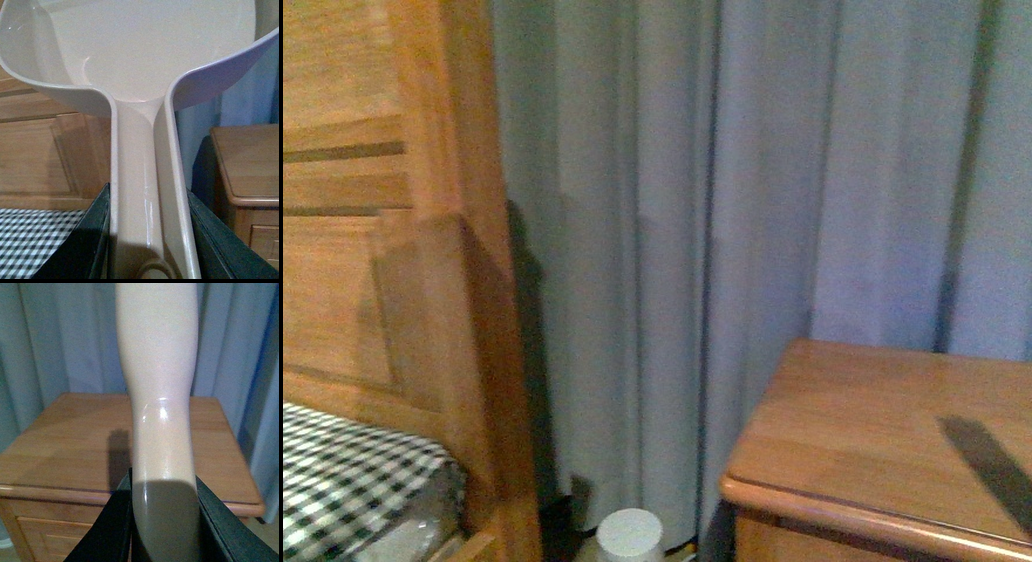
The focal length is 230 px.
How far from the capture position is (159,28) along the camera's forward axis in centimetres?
20.1

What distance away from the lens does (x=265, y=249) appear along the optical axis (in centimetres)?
55.3

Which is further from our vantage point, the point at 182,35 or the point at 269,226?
the point at 269,226

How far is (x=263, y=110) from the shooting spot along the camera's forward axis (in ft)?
2.559

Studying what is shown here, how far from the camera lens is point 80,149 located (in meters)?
0.585

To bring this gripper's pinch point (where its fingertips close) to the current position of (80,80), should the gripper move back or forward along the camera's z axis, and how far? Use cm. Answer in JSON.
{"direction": "forward", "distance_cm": 10.2}

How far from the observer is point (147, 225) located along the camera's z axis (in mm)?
88

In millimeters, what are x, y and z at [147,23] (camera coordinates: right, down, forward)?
(7, -102, 204)

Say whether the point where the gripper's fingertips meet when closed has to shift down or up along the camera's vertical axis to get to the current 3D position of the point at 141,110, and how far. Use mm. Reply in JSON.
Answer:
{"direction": "up", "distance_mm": 38}

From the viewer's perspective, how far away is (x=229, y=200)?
52.2 centimetres

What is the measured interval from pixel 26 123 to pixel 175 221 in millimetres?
572

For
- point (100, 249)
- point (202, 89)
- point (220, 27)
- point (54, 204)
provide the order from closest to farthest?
point (100, 249), point (202, 89), point (220, 27), point (54, 204)

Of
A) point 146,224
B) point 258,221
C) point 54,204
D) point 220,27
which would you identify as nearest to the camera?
point 146,224

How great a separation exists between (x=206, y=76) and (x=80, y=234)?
0.086 meters

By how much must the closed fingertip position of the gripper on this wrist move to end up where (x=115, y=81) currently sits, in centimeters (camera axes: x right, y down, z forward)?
(-2.2, -7.1, 9.3)

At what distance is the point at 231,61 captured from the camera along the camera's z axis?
0.346ft

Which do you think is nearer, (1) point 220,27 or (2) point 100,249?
(2) point 100,249

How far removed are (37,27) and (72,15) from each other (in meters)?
0.037

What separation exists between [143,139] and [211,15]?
0.469 feet

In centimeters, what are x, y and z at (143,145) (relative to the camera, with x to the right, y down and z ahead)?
(0.2, 0.3, 11.1)

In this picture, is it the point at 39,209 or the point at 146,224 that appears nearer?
the point at 146,224

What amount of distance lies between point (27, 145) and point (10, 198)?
204 mm

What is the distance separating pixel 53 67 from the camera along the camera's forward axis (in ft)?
0.680

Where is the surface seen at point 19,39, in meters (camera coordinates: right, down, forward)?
(-0.104, -0.087, 0.194)

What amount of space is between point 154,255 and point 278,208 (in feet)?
1.725

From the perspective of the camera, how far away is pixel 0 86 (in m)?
0.524

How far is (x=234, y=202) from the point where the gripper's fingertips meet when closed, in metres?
0.474
